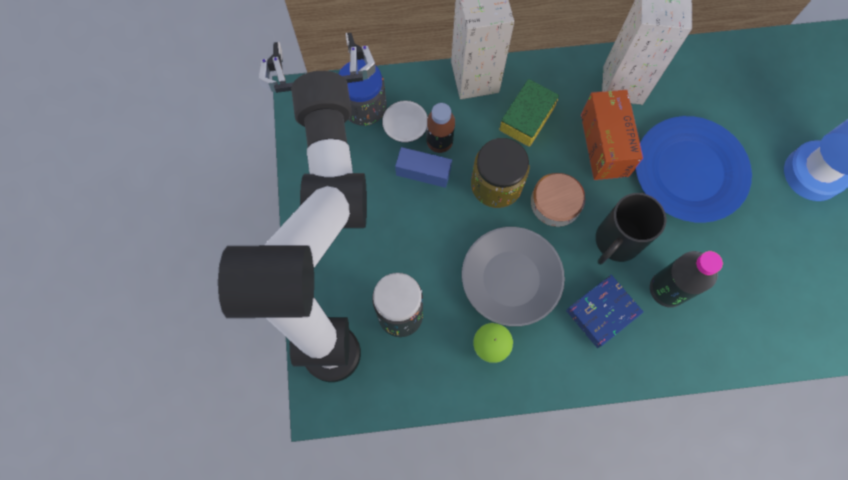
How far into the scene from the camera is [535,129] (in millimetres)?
1094

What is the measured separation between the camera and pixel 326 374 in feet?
3.203

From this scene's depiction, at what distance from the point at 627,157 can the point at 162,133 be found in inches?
60.93

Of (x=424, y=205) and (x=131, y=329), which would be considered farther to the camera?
(x=131, y=329)

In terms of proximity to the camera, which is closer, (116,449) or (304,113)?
(304,113)

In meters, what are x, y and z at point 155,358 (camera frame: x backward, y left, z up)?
(-1.844, 0.760, -0.336)

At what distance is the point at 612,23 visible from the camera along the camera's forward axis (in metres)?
1.750

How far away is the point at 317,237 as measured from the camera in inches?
25.87

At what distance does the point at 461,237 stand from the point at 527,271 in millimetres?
121

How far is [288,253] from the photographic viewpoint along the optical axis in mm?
573

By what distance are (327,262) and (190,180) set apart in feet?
3.669

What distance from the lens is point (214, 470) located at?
1755 mm

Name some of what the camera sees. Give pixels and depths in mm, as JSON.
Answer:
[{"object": "mug", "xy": [635, 223], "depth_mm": 1075}, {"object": "box", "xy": [646, 46], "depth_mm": 993}]

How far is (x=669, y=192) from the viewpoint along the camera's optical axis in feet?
3.597

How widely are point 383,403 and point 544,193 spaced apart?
1.384ft

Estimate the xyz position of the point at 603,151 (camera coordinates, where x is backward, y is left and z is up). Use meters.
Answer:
(-1.042, -0.287, 0.142)

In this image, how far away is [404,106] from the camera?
1132mm
